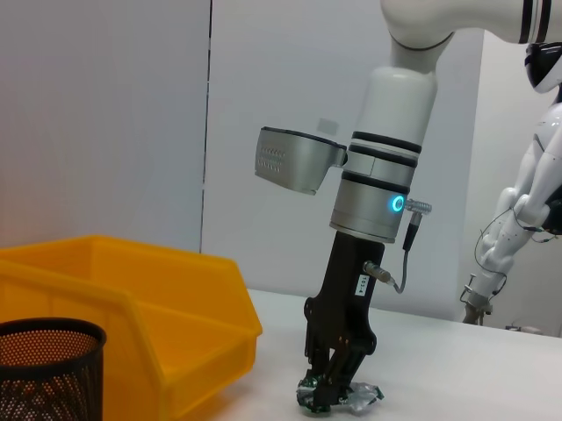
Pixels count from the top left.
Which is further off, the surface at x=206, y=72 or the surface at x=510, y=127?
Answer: The surface at x=510, y=127.
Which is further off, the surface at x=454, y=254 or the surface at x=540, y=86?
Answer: The surface at x=540, y=86.
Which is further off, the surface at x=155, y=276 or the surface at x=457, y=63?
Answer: The surface at x=457, y=63.
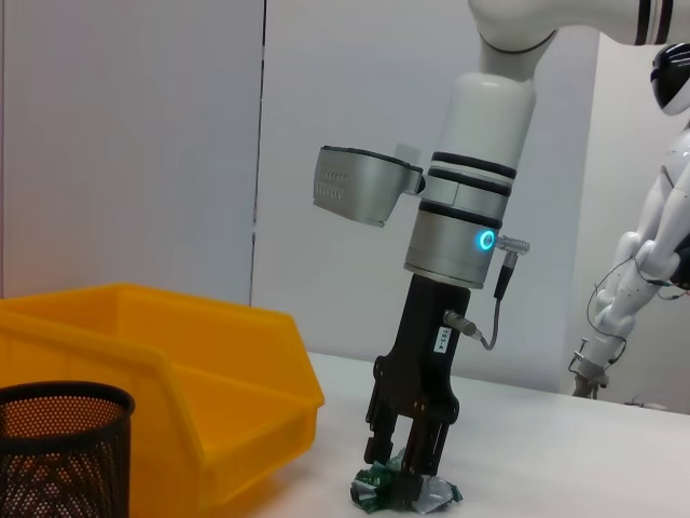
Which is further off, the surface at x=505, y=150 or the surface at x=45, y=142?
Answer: The surface at x=45, y=142.
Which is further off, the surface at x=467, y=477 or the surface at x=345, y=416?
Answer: The surface at x=345, y=416.
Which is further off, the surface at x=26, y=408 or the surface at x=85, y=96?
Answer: The surface at x=85, y=96.
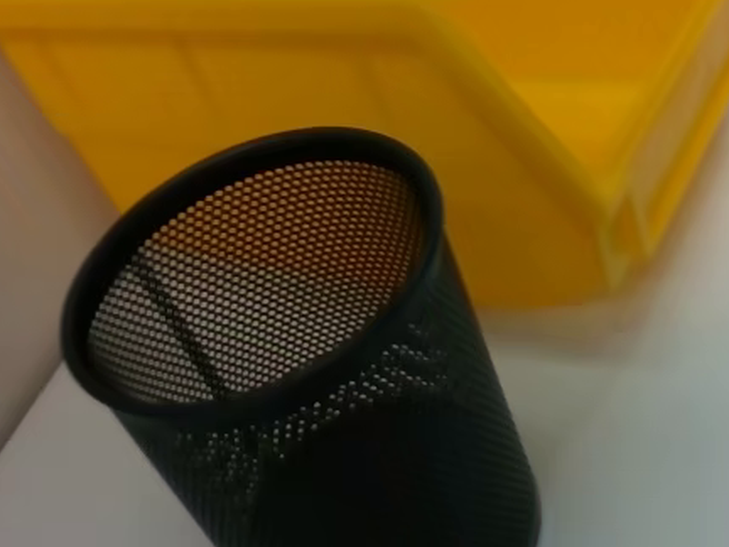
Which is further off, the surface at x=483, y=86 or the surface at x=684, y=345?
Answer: The surface at x=684, y=345.
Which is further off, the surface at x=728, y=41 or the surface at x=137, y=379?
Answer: The surface at x=728, y=41.
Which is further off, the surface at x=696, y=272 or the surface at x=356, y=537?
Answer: The surface at x=696, y=272.
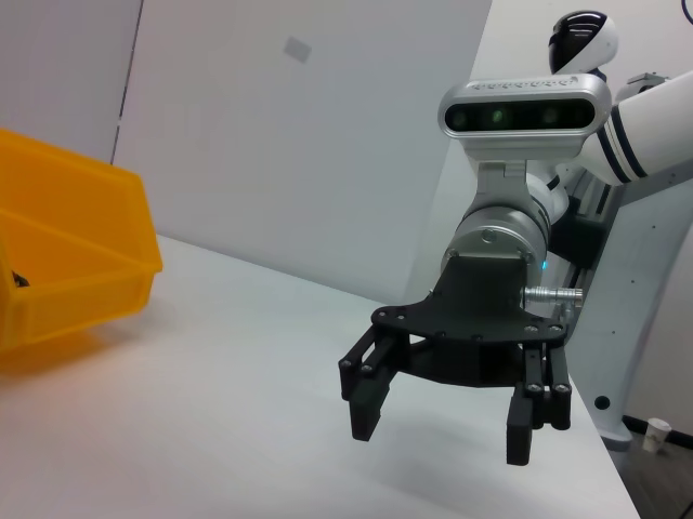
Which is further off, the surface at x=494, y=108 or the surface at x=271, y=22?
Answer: The surface at x=271, y=22.
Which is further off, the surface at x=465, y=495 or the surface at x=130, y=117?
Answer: The surface at x=130, y=117.
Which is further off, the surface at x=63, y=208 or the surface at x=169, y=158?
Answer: The surface at x=169, y=158.
